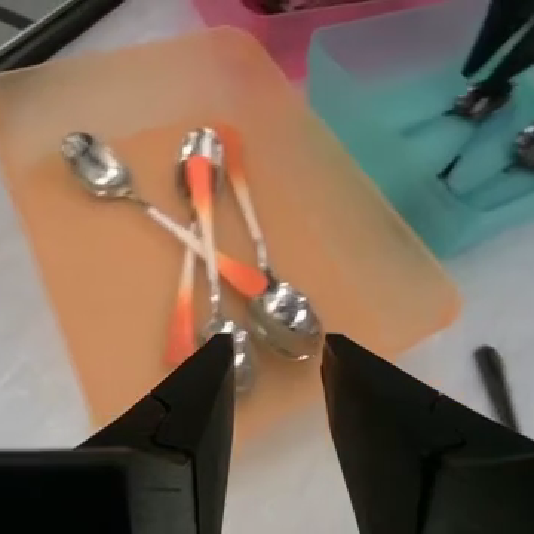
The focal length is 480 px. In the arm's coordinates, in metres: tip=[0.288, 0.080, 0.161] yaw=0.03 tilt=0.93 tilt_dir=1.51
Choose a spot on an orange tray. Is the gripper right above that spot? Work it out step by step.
Orange tray: at (97, 223)
Where the gripper would land: (219, 481)
Error right in the image ~ -0.083 m
Error up in the image ~ 0.155 m
Image right, in the arm's axes = (cos(yaw), sin(yaw)) = (cos(0.03), sin(0.03)) = (1.000, 0.030)
Image up, in the arm's axes = (-sin(yaw), cos(yaw)) = (-0.030, 1.000)
Move = error right * image right + error up * image up = -0.083 * (1.000, 0.030) + 0.155 * (-0.030, 1.000) = (-0.088, 0.153) m
Target = tip + move = (0.288, 0.080) + (-0.088, 0.153) = (0.200, 0.233) m
Distance to move = sqrt((-0.088)**2 + 0.153**2) = 0.177 m
Lined up (within 0.02 m)? 0.177 >= 0.02, so no
